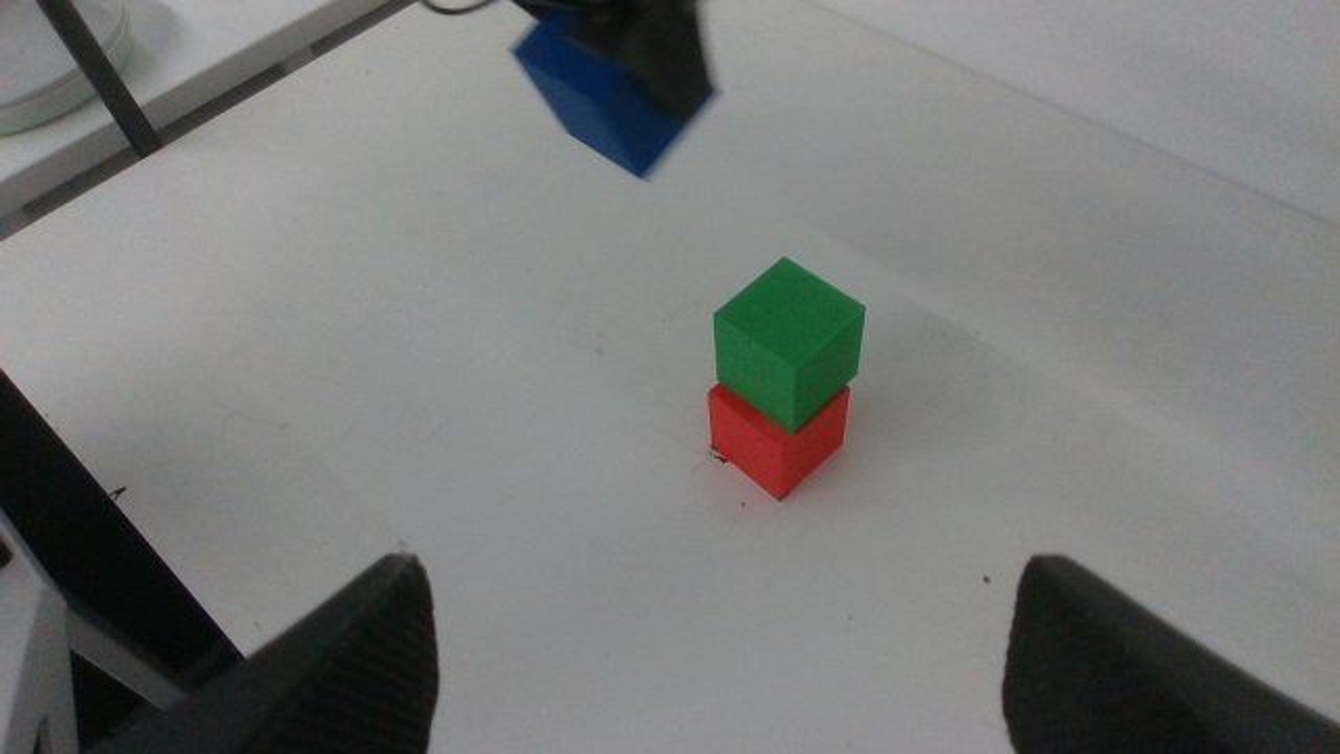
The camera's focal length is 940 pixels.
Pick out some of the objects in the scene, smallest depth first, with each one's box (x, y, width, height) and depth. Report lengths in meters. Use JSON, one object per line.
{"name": "green cube", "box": [714, 258, 151, 173], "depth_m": 0.408}
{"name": "red cube", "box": [708, 383, 142, 118], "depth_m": 0.457}

